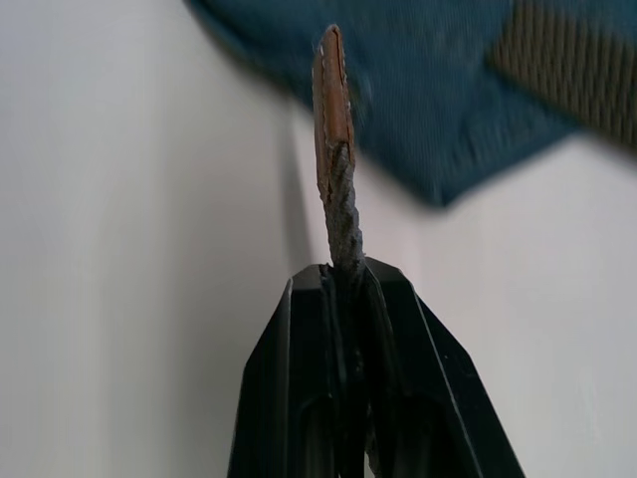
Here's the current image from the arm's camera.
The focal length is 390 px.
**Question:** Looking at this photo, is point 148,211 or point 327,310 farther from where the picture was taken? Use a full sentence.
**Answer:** From the camera's viewpoint, the farther of point 148,211 and point 327,310 is point 148,211.

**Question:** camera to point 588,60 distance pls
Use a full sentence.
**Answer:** The range from the camera to point 588,60 is 170 millimetres.

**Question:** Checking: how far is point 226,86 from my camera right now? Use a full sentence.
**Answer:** The camera is separated from point 226,86 by 174 millimetres.

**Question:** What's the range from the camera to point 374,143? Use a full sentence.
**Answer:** From the viewpoint of this photo, point 374,143 is 162 millimetres away.

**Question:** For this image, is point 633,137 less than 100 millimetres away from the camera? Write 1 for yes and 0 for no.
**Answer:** 0

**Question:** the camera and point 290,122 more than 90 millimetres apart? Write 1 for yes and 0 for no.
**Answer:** 1

